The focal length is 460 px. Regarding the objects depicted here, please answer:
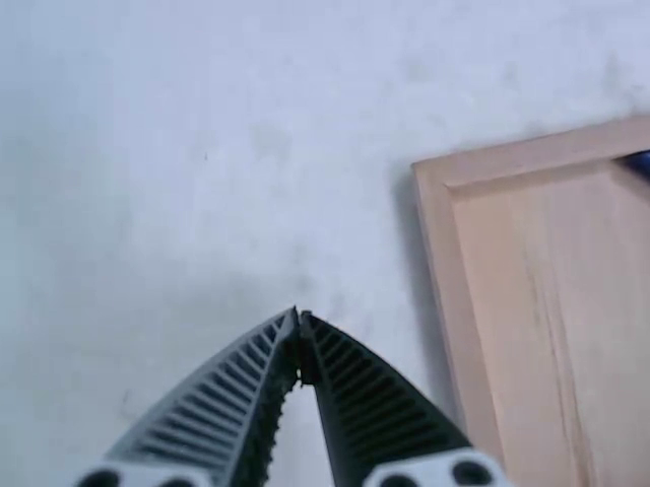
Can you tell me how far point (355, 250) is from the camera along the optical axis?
0.142 metres

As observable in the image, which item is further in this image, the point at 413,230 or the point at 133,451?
the point at 413,230

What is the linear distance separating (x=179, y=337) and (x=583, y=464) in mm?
128

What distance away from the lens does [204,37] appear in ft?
0.478

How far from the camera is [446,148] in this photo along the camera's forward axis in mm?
141

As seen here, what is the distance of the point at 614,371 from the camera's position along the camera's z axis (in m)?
0.136

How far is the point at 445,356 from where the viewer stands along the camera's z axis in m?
0.140

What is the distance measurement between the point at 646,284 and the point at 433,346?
65 millimetres

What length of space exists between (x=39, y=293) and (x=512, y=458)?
0.155 meters

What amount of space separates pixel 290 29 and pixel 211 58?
0.087 feet

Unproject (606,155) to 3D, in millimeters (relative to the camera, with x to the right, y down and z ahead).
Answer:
(82, -26, 133)

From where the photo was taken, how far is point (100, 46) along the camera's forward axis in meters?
0.147

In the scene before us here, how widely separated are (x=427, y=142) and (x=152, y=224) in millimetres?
90

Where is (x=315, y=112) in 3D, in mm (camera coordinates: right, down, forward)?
(-3, -41, 143)

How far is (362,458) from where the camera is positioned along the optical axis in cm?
8.2

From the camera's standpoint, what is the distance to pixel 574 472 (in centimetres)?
13.6

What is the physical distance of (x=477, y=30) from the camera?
0.462 ft

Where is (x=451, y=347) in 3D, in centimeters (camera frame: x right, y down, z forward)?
(3.8, 3.0, 13.6)

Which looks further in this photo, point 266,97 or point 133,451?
point 266,97

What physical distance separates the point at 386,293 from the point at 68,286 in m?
0.101

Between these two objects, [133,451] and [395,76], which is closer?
[133,451]
